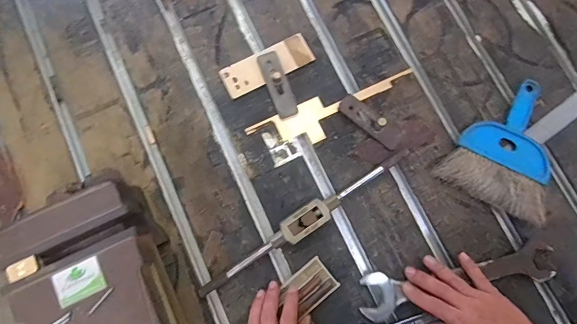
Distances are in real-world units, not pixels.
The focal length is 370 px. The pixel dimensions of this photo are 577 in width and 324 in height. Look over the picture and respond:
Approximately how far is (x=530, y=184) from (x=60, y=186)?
0.633 m

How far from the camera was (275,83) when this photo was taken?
0.517 meters

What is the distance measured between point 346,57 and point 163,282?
393mm

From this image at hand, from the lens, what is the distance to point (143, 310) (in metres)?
0.385

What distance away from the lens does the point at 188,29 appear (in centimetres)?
55.8

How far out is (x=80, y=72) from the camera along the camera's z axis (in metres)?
0.536

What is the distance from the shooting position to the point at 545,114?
1.759ft

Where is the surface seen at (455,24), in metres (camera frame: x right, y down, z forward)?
(0.251, -0.206, 0.561)

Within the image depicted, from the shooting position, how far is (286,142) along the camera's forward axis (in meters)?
0.528

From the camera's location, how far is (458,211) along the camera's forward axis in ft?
1.686

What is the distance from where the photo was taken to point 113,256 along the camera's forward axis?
393 mm

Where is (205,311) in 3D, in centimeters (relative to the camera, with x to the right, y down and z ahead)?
(-10.9, 19.5, 48.5)

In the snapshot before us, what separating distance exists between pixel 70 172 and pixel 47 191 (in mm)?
38

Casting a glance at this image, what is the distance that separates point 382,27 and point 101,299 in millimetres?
514

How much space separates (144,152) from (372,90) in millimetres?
336

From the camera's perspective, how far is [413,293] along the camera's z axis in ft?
1.556

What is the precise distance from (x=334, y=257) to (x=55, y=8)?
0.558m

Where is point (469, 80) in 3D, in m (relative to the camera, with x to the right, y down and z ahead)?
(0.265, -0.120, 0.548)

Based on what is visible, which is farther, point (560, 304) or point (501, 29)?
point (501, 29)
